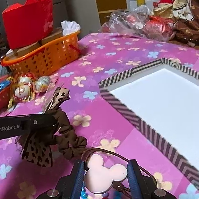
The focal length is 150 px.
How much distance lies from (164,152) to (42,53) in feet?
1.584

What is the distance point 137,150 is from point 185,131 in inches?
3.84

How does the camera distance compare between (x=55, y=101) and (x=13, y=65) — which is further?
(x=13, y=65)

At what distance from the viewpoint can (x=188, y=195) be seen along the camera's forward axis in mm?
151

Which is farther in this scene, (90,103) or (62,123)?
(90,103)

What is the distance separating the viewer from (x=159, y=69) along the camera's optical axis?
426 millimetres

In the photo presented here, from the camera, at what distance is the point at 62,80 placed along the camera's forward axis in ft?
1.576

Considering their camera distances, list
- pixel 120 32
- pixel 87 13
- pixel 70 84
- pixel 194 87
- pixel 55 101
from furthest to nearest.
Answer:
1. pixel 87 13
2. pixel 120 32
3. pixel 70 84
4. pixel 194 87
5. pixel 55 101

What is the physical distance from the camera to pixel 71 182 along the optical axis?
0.082 metres

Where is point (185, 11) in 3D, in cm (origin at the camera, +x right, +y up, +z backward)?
(52.4, 59.1, -74.0)

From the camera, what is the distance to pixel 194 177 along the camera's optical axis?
0.154 metres

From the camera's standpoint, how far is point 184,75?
1.212ft

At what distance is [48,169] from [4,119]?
0.151 m

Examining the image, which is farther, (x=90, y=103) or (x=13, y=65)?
(x=13, y=65)

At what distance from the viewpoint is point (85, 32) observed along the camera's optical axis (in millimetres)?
1645

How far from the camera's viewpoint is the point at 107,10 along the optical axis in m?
1.277

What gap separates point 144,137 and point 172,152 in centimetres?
6.8

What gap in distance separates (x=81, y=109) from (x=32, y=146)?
171mm

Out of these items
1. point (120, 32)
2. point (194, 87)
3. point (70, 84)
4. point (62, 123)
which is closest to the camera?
point (62, 123)

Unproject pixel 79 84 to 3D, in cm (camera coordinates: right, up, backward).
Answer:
(-5.8, 4.2, -43.3)

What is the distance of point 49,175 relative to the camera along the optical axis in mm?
220

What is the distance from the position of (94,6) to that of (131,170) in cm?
160.1

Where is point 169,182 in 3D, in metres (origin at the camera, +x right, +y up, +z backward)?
(0.100, -0.114, -0.175)
